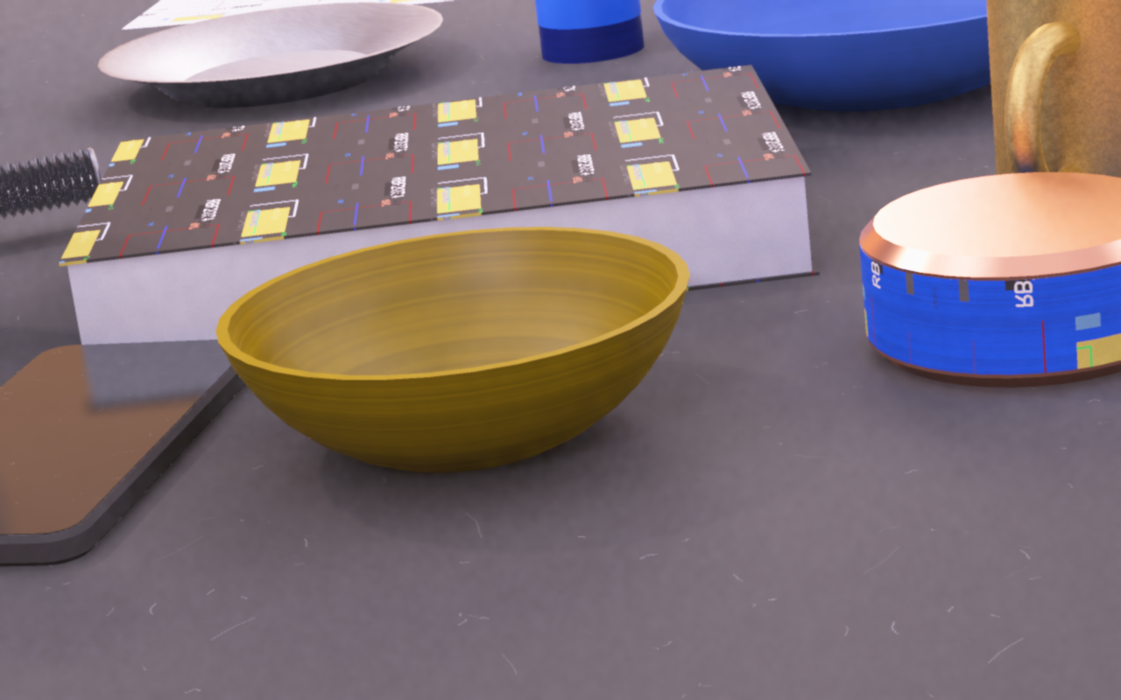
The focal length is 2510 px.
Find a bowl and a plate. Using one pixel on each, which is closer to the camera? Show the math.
Bowl: pixel (453, 328), depth ≈ 69.0 cm
Plate: pixel (271, 52), depth ≈ 113.5 cm
Comparison: 69.0 < 113.5
Closer: bowl
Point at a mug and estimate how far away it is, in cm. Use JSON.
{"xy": [1056, 85], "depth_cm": 73.4}
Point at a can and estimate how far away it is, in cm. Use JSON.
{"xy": [998, 280], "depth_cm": 62.6}
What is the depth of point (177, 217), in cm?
76.9
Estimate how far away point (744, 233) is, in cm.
74.2
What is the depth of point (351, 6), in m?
1.149
